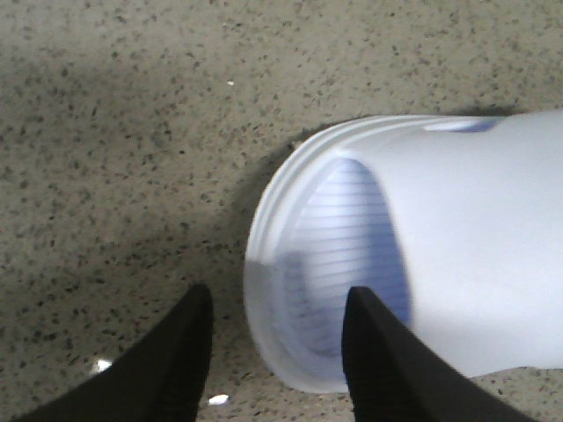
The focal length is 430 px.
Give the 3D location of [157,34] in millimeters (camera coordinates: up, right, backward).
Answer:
(61, -48, -168)

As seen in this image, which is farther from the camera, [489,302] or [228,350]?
[228,350]

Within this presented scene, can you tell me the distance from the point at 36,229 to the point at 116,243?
27 millimetres

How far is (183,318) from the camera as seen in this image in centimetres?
9.1

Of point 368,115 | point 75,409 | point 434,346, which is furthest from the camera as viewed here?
point 368,115

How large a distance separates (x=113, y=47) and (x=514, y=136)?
0.479 feet

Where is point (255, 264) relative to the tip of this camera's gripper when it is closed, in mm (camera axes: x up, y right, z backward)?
(10, -8, -23)

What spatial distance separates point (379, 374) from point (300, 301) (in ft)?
0.202

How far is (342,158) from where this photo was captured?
153 mm

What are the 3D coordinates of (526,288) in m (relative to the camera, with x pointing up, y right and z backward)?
(-0.030, 0.077, -0.137)

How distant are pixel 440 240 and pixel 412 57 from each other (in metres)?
0.094

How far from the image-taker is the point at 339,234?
0.506 feet

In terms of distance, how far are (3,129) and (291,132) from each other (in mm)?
104

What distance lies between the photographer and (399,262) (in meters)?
0.145

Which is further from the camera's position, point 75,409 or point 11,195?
point 11,195

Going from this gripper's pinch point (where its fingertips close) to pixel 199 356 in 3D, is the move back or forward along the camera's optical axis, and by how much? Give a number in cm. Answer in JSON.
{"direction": "back", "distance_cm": 2.1}

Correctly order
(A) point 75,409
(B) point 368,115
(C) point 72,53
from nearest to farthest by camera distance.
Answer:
(A) point 75,409 < (C) point 72,53 < (B) point 368,115

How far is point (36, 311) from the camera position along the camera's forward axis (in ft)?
0.490

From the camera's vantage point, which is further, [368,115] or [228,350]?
[368,115]

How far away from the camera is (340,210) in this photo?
0.156m

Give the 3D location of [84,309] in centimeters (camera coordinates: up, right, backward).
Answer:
(-4.1, -6.9, -15.3)

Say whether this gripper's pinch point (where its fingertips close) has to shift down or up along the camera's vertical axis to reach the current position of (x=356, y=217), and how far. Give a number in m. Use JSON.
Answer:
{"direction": "up", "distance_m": 0.024}

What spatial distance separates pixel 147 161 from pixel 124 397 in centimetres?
11.0

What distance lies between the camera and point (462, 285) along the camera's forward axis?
5.33 inches

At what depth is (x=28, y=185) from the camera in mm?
152

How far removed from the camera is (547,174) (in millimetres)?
139

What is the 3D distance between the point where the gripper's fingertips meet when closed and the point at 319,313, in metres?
0.035
